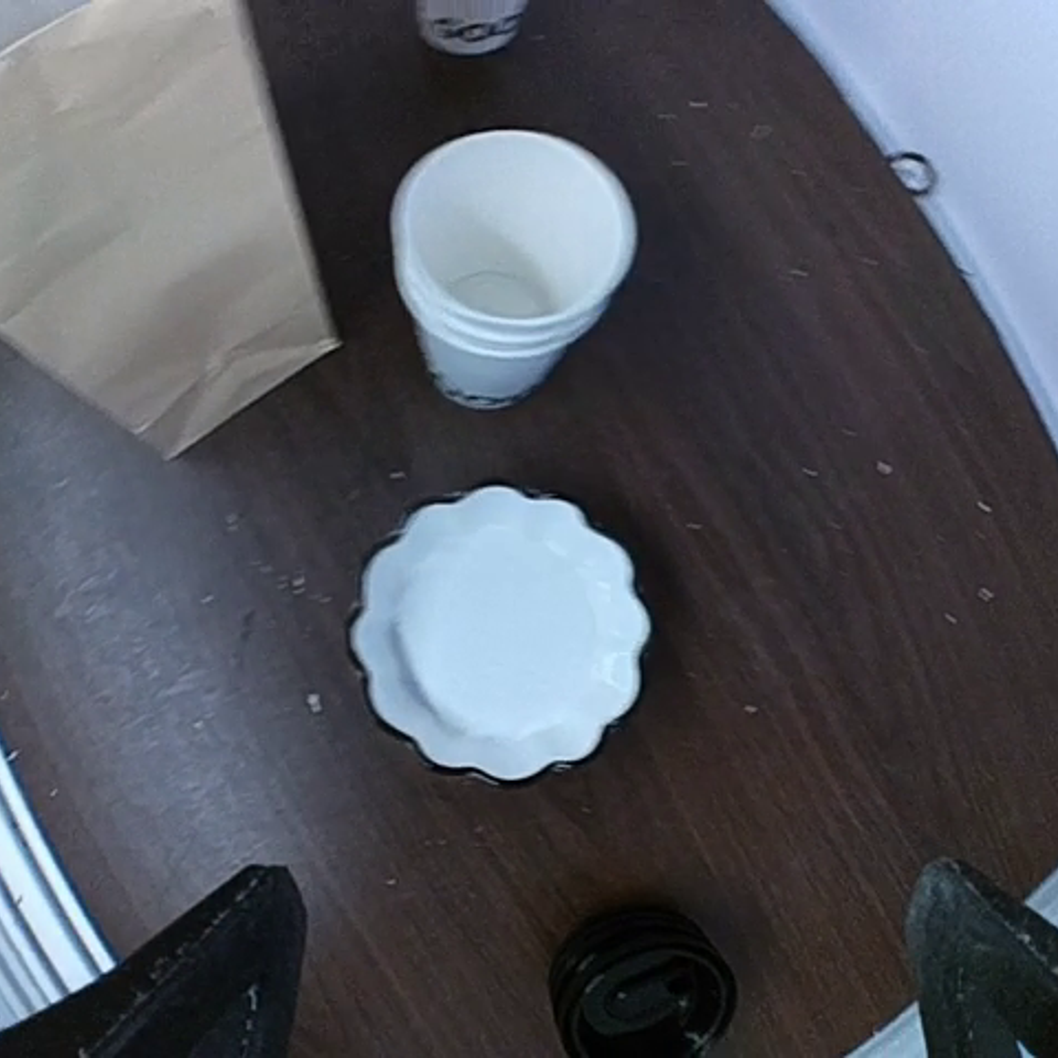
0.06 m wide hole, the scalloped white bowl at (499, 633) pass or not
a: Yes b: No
b
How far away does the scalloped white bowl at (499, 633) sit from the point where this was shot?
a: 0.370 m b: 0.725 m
a
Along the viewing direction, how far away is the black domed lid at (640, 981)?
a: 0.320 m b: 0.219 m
a
